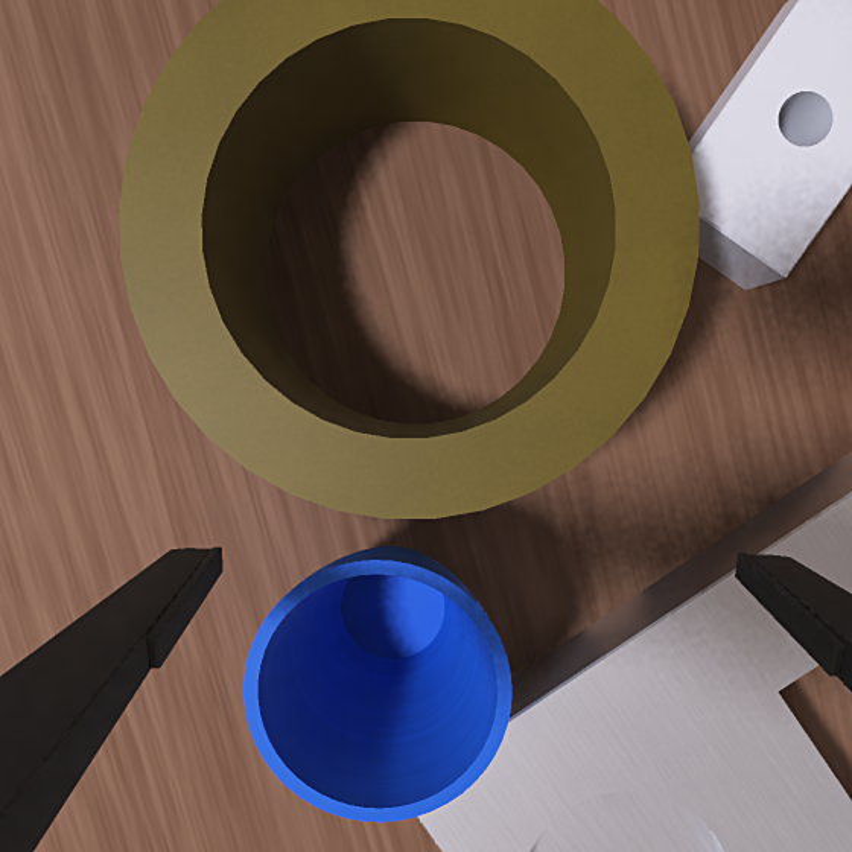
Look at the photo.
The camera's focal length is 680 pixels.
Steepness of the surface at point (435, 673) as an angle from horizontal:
77 degrees
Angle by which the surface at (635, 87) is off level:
0 degrees
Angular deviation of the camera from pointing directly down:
3 degrees
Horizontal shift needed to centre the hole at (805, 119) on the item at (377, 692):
6 inches
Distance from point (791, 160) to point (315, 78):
4 inches
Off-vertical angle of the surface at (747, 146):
90 degrees
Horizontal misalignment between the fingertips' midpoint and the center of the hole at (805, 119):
5 inches
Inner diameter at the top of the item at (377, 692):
2 inches
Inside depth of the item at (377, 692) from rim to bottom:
2 inches
